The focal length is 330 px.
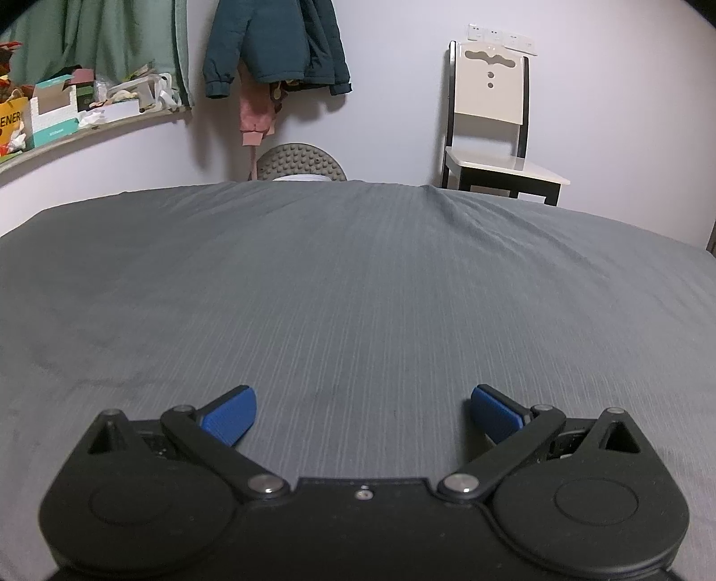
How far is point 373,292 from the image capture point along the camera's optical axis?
21.7cm

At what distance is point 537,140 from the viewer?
47.58 inches

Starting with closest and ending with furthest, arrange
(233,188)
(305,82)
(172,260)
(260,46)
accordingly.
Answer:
(172,260)
(233,188)
(260,46)
(305,82)

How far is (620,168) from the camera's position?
3.890ft

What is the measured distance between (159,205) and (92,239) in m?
0.106

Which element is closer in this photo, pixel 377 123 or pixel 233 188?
pixel 233 188

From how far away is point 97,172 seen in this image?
0.655 meters

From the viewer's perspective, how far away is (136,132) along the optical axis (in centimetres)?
76.2

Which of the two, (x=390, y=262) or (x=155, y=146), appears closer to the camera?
(x=390, y=262)

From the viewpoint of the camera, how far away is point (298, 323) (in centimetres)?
19.4

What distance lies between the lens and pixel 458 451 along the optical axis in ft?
0.411

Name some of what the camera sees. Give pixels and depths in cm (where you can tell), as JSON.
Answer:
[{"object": "round studded stool", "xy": [300, 163], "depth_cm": 137.1}, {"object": "cluttered shelf", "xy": [80, 112]}, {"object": "cream chair", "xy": [492, 134], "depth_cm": 121.1}, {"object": "grey bed sheet", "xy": [358, 277], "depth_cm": 23.1}, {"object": "teal jacket", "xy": [272, 45], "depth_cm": 81.8}]

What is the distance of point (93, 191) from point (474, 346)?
1001 mm

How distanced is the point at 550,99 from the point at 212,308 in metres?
1.580

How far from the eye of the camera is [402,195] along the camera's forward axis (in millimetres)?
373

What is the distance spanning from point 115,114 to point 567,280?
1137mm

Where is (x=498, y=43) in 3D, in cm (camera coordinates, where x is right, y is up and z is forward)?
(56.8, 114.0, 100.1)

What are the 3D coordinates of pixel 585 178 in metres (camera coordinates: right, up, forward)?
(1.050, 0.634, 1.254)
